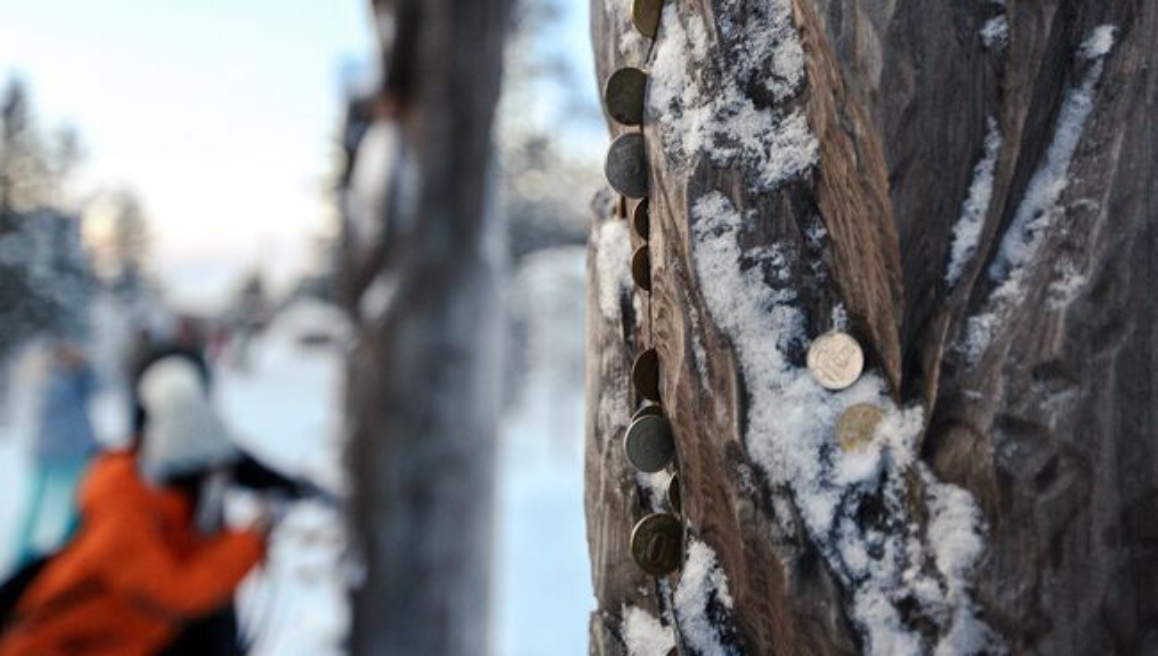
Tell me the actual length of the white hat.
0.9 ft

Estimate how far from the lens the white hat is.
11.5 ft

